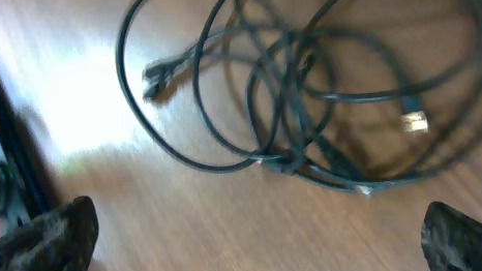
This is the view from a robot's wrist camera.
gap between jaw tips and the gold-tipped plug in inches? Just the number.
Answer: 7.5
